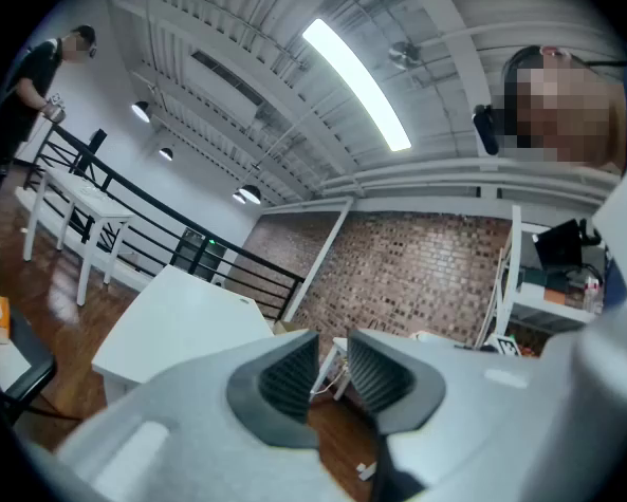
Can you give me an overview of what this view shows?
This is a tilted wide-angle view of an indoor room with white tables, a wooden floor and a brick wall, under a white ceiling with exposed beams and pipes. A gripper's dark ridged fingers are in the foreground. One person stands at the far left, and another person's blurred-out face is at the upper right.
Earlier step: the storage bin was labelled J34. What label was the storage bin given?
J34
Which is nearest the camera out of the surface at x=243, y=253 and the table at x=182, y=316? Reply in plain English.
In the comparison between the surface at x=243, y=253 and the table at x=182, y=316, the closer to the camera is the table at x=182, y=316.
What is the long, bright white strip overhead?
A ceiling light
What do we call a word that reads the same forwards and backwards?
A word that reads the same in both directions is called a palindrome.
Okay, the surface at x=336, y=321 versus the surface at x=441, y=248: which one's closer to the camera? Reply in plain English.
Weighing the surface at x=336, y=321 against the surface at x=441, y=248 for camera distance, the nearer is the surface at x=441, y=248.
